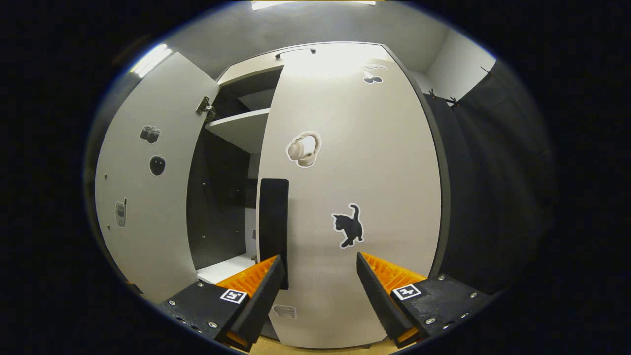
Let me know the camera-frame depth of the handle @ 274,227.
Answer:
Approximately 168mm.
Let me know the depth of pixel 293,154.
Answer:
Approximately 214mm.
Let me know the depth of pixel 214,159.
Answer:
Approximately 401mm.
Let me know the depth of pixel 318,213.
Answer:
Approximately 194mm.
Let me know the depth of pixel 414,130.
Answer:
Approximately 191mm.
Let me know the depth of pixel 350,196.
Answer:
Approximately 191mm.
